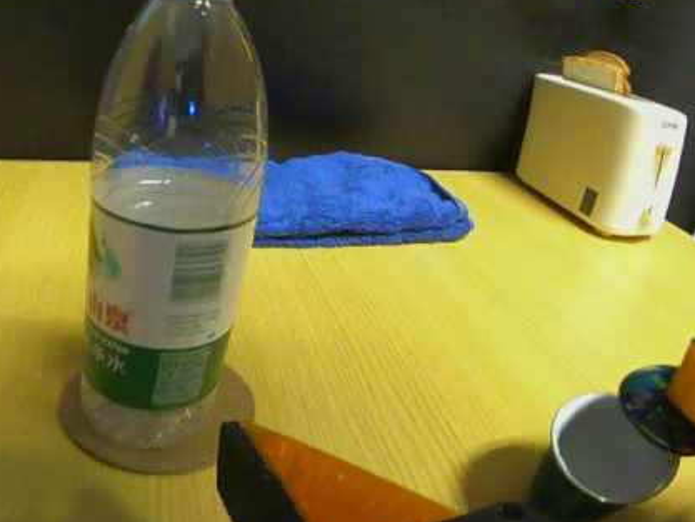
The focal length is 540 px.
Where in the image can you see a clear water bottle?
[179,199]

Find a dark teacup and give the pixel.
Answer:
[590, 461]

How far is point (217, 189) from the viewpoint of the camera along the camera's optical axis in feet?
0.50

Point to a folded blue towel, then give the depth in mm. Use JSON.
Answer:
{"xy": [355, 199], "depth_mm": 462}

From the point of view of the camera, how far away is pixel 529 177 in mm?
686

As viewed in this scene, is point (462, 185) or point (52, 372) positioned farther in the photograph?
point (462, 185)

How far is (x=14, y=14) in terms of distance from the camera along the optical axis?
0.36 metres

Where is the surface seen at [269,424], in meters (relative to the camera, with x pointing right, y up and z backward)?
(-0.032, -0.090, -0.252)

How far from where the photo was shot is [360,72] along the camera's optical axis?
1.761ft

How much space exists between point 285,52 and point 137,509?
462mm

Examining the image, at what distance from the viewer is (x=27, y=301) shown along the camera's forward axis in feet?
0.93

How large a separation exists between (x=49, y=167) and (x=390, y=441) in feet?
1.45

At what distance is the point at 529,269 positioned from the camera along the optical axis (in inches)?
18.52

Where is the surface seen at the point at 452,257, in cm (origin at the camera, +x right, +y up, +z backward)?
(9.3, 0.1, -46.2)

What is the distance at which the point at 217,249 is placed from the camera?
0.527 ft

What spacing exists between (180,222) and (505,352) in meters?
0.27

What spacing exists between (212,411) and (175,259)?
4.79 inches

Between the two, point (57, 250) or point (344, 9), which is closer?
point (57, 250)

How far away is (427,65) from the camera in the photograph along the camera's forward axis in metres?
0.56

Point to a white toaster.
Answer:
[600, 154]

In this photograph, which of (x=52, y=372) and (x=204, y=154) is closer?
(x=204, y=154)

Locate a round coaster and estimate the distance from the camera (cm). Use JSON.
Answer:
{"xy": [167, 459], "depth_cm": 20.9}
